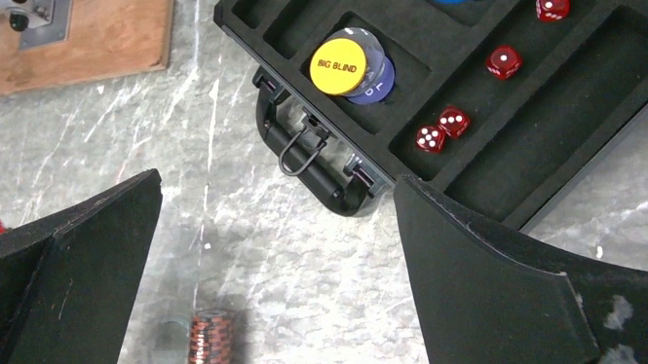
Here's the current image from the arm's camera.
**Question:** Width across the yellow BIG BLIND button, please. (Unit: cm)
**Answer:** About 4.7 centimetres

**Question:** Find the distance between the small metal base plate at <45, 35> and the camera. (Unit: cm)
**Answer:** About 58.7 centimetres

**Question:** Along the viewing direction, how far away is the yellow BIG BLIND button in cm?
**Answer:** About 34.9 centimetres

